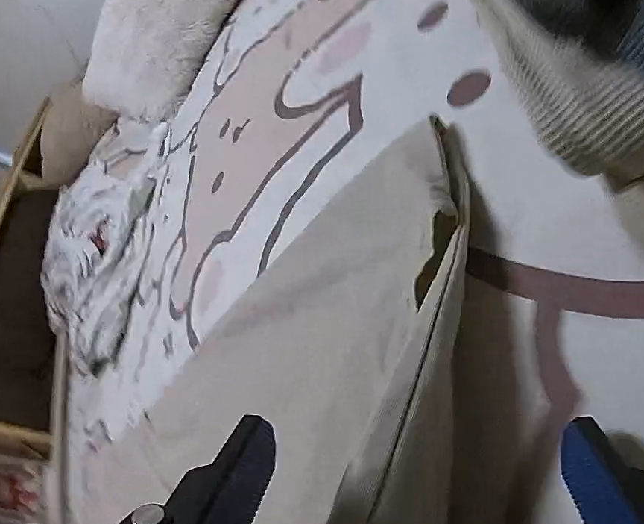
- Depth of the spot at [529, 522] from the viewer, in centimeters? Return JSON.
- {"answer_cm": 10.4}
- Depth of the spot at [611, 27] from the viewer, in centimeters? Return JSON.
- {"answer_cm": 6.7}
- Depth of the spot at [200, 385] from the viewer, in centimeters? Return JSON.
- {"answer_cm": 30.5}
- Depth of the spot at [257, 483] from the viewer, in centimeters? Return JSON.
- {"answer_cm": 10.0}
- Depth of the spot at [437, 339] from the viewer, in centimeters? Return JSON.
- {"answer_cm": 12.8}
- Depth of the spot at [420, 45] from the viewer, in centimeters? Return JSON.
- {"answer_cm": 23.8}
